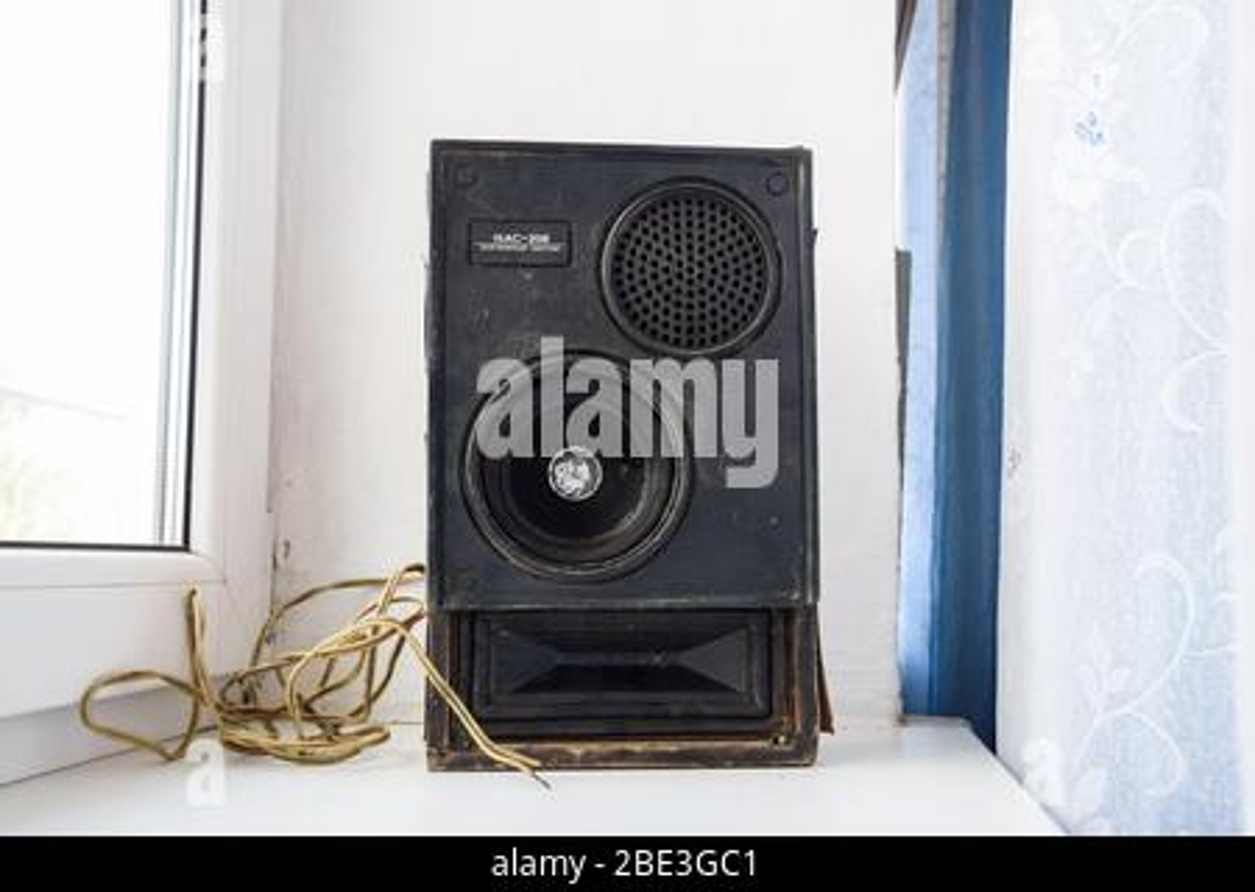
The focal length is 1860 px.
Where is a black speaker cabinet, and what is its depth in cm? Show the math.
Pixel: (628, 528)
Endpoints: (606, 149), (634, 762)
Size in pixels = √((634 − 606)² + (762 − 149)²) = 614 px
Physical size ≈ 33.4 cm
Distance from the camera = focal length × physical size / size in pixels = 1860 × 33.4 / 614 = 101.2 cm
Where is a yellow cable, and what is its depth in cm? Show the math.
Pixel: (308, 706)
Endpoints: (79, 712), (436, 673)
Size in pixels = √((436 − 79)² + (712 − 673)²) = 359 px
Physical size ≈ 21.8 cm
Distance from the camera = focal length × physical size / size in pixels = 1860 × 21.8 / 359 = 112.9 cm
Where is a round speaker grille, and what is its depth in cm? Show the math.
Pixel: (690, 271)
Endpoints: (617, 224), (768, 319)
Size in pixels = √((768 − 617)² + (319 − 224)²) = 178 px
Physical size ≈ 9.7 cm
Distance from the camera = focal length × physical size / size in pixels = 1860 × 9.7 / 178 = 101.4 cm
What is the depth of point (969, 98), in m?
1.29
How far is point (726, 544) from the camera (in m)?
1.00
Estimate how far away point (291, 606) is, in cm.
123.7
